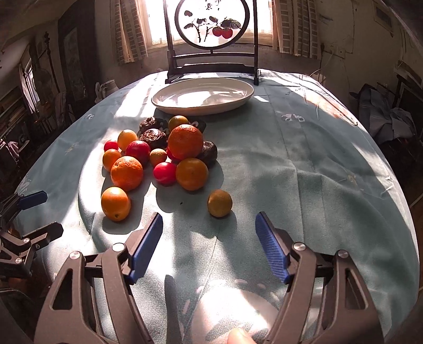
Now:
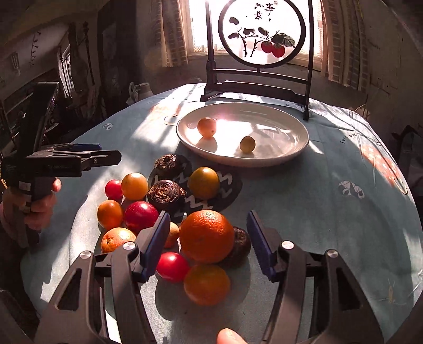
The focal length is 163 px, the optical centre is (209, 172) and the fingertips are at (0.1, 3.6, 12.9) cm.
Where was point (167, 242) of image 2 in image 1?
[159, 161]
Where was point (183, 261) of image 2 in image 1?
[173, 164]
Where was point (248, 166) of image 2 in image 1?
[209, 112]
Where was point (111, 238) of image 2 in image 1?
[119, 161]
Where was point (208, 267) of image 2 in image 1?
[190, 158]
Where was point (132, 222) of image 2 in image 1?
[131, 154]
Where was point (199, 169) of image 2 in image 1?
[174, 117]
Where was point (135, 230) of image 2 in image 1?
[134, 157]
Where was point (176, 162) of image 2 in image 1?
[156, 121]
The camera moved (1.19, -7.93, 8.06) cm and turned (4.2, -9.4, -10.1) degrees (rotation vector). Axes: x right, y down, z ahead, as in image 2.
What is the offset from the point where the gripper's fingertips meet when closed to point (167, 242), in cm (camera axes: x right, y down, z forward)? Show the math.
Match in image 1: (159, 161)
Lens distortion: too large to triangulate
Estimated depth ≈ 15.0 cm
Right of the camera ≈ -4.3 cm
Down from the camera ≈ 7.1 cm
Offset = (right, down, depth) − fingertips = (-4.3, 7.1, 15.0) − (0.1, 3.6, 12.9) = (-4.4, 3.5, 2.1) cm
Would the fingertips close on that exact spot? no
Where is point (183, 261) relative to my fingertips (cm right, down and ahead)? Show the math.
Match in image 1: (173, 164)
Lens distortion: too large to triangulate
Estimated depth ≈ 12.9 cm
Right of the camera ≈ -2.3 cm
Down from the camera ≈ 8.0 cm
Offset = (right, down, depth) − fingertips = (-2.3, 8.0, 12.9) − (0.1, 3.6, 12.9) = (-2.4, 4.4, 0.0) cm
Would the fingertips close on that exact spot? no
